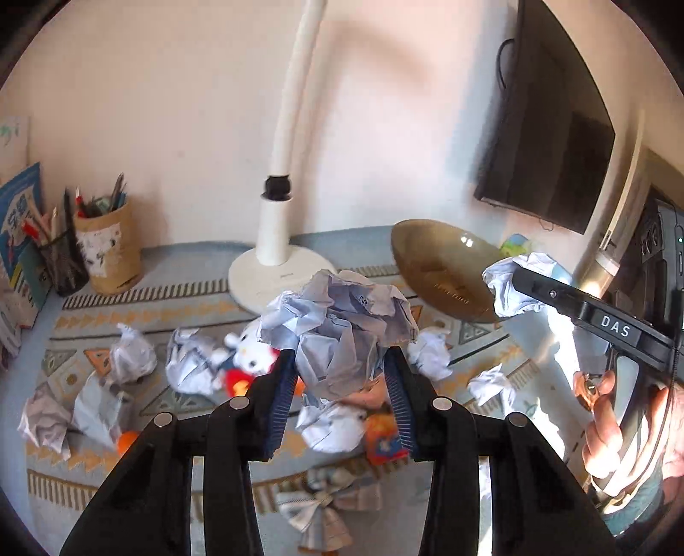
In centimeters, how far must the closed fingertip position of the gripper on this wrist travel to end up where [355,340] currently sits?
2.3

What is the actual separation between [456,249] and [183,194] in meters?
0.51

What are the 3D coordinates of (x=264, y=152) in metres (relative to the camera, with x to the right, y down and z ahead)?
(-0.110, -0.197, 0.342)

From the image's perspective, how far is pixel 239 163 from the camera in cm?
33.9

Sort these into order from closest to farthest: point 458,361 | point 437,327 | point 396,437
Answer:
point 396,437 → point 458,361 → point 437,327

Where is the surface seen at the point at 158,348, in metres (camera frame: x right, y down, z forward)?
(-0.205, 0.072, 0.241)

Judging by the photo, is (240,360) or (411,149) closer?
(240,360)

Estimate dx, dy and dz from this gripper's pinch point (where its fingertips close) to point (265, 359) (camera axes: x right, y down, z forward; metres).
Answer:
(-0.061, 0.027, 0.077)

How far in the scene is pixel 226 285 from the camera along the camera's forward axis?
13.67 inches

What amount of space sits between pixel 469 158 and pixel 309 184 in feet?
1.18

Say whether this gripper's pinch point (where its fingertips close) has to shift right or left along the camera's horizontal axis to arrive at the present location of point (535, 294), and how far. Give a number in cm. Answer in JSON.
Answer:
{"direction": "right", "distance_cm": 14.5}

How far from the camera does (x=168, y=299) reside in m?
0.30

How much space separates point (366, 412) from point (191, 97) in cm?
42.8

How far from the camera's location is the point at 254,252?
392 mm

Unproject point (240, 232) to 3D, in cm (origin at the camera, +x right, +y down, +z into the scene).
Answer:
(-16.4, -8.8, 40.9)

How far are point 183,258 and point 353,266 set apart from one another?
28.5 centimetres

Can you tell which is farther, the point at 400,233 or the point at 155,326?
the point at 400,233

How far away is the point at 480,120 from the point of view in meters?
0.42

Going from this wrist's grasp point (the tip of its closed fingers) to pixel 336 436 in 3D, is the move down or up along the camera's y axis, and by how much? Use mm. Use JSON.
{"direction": "down", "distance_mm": 86}

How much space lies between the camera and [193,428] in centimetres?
6.4

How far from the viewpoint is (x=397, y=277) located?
0.45 meters

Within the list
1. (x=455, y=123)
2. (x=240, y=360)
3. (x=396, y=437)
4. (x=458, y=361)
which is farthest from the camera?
(x=455, y=123)

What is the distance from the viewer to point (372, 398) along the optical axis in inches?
8.22

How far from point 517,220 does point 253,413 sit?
89.6 centimetres

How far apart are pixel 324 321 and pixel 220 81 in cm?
35.7

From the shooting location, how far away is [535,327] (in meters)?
0.41

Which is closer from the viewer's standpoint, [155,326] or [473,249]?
[155,326]
